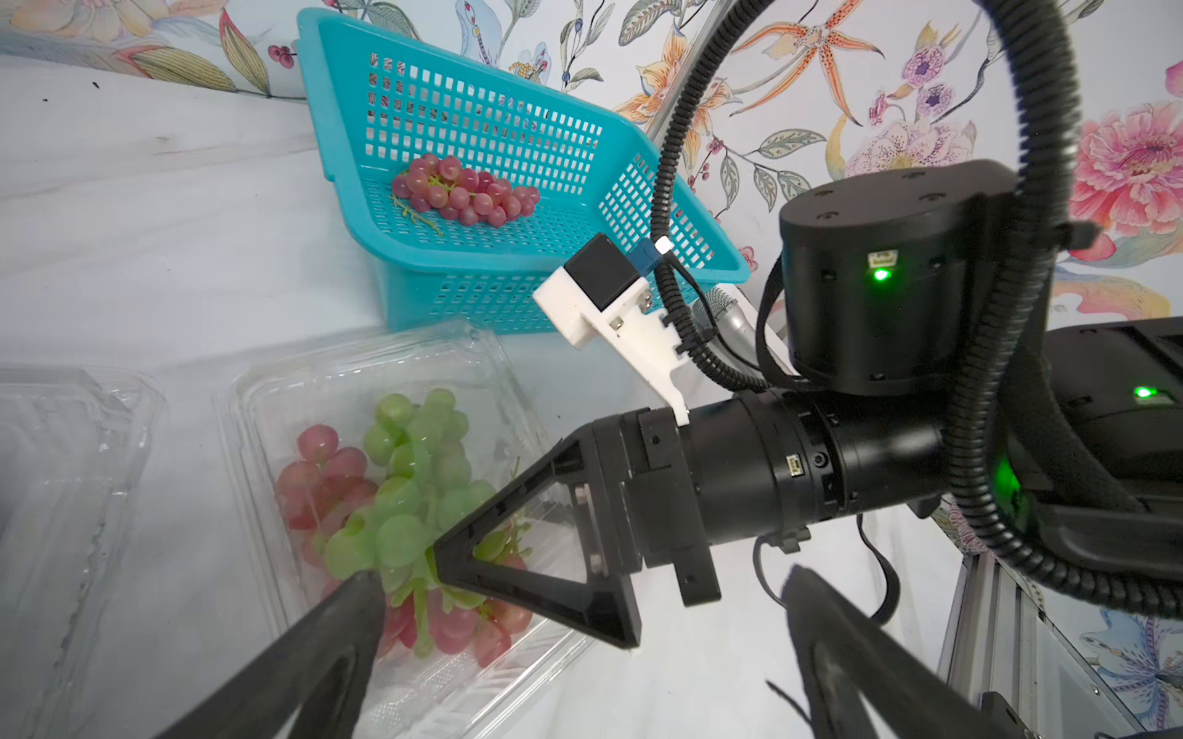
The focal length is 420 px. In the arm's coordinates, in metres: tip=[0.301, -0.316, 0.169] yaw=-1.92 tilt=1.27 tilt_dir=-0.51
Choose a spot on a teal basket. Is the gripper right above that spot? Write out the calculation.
Teal basket: at (400, 101)
Spot straight below the gripper: (434, 692)
Offset right in the picture ≈ -0.140 m
Offset up in the picture ≈ 0.379 m
Picture right, in the arm's axes = (cos(yaw), sin(yaw)) = (cos(-1.92), sin(-1.92)) = (-0.342, -0.940)
Picture up, in the arm's axes = (-sin(yaw), cos(yaw)) = (0.940, -0.342)
Move = offset right × picture right + offset up × picture up = -0.140 × (-0.342, -0.940) + 0.379 × (0.940, -0.342) = (0.404, 0.002) m
Goal = tip + move = (0.301, -0.316) + (0.404, 0.002) = (0.705, -0.314) m
Length of the move = √(0.404² + 0.002²) = 0.404 m
Lined up (within 0.02 m)? 0.404 ≥ 0.02, so no
